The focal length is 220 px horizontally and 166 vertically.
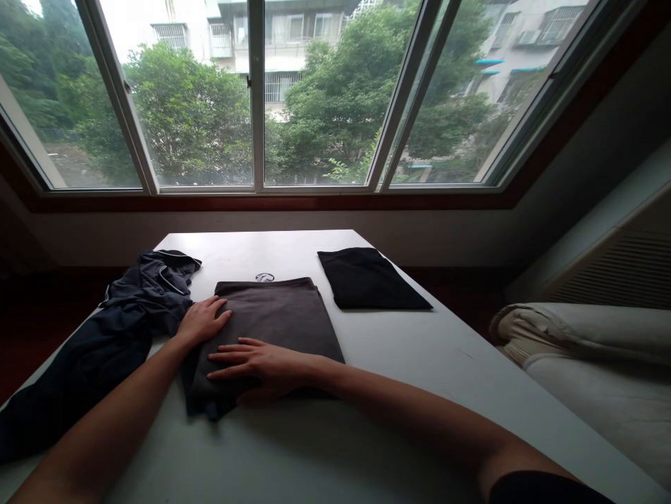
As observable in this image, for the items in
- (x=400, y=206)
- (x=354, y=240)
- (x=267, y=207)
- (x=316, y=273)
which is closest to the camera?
(x=316, y=273)

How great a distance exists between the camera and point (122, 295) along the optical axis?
1.401 ft

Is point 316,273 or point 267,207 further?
point 267,207

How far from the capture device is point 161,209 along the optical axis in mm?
1220

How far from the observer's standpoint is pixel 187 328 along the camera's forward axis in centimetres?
37.6

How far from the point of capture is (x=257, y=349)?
0.376 metres

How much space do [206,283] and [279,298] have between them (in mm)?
245

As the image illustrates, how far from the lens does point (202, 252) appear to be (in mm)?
756

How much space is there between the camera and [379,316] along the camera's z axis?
0.602 metres

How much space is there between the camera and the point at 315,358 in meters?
0.372

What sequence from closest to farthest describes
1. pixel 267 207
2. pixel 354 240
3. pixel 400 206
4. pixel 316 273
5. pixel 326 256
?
pixel 316 273 < pixel 326 256 < pixel 354 240 < pixel 267 207 < pixel 400 206

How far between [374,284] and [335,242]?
0.351 meters

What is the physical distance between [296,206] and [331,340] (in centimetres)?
129.0

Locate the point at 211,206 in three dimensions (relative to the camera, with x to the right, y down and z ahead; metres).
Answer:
(-0.803, -0.408, 1.290)

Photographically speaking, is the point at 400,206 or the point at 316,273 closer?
the point at 316,273

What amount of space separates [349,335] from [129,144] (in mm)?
1567

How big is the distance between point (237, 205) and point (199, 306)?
112.4 cm

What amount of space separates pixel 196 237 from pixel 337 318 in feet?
2.595

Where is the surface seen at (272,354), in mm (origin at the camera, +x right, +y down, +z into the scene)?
(-103, 233, 364)

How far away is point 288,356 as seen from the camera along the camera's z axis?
1.194ft

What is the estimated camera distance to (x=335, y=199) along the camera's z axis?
1.561m

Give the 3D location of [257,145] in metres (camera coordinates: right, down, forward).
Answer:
(-0.418, -0.797, 1.152)
